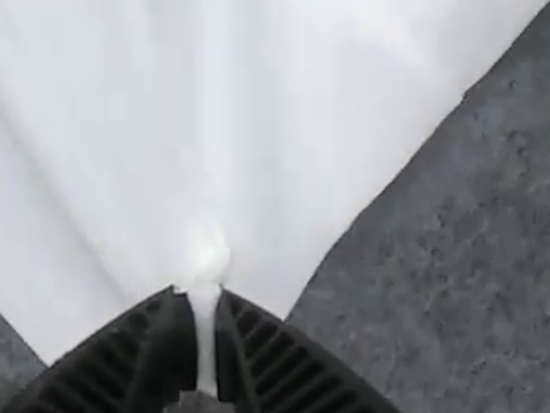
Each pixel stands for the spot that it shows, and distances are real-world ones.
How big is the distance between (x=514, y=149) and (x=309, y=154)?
0.185 feet

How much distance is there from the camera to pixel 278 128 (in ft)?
0.554

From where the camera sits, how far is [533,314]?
0.206m

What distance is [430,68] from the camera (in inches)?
6.97

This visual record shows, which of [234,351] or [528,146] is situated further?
[528,146]

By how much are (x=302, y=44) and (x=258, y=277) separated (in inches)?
2.20

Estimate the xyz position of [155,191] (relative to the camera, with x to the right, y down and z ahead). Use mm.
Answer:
(-27, -3, 165)

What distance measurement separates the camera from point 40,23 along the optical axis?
0.156 meters

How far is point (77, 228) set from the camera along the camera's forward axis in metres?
0.166

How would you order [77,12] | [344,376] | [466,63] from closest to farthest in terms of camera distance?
1. [344,376]
2. [77,12]
3. [466,63]

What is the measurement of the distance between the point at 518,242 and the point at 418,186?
3.5cm

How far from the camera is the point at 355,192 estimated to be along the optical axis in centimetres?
18.2

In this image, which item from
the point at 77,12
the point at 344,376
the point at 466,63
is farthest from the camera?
the point at 466,63

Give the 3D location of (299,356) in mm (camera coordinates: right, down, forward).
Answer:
(4, 24, 114)

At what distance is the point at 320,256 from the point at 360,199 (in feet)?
0.058

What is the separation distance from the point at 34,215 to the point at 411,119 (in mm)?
93

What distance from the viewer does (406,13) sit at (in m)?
0.172

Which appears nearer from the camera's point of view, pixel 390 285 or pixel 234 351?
pixel 234 351

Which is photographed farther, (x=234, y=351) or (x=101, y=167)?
(x=101, y=167)

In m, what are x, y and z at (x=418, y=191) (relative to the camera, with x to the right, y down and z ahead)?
(0.037, -0.004, 0.187)

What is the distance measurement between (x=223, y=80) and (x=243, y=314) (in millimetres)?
61

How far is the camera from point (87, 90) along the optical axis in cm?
16.1

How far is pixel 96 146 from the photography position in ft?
0.537
